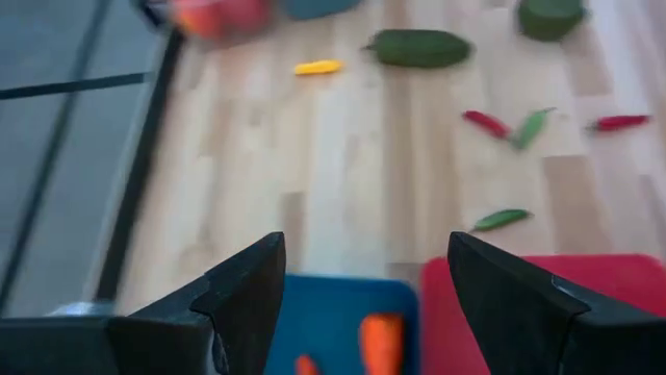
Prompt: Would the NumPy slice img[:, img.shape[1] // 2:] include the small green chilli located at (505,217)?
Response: yes

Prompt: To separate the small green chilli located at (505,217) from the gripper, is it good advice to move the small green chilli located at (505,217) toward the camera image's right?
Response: yes

